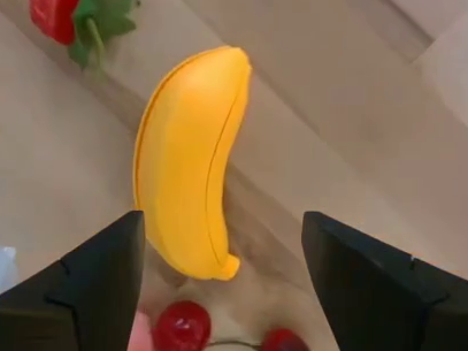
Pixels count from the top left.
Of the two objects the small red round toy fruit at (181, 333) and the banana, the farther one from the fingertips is the small red round toy fruit.
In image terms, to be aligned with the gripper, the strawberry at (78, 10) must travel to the right.
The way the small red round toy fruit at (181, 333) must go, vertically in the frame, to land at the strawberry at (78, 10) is up.
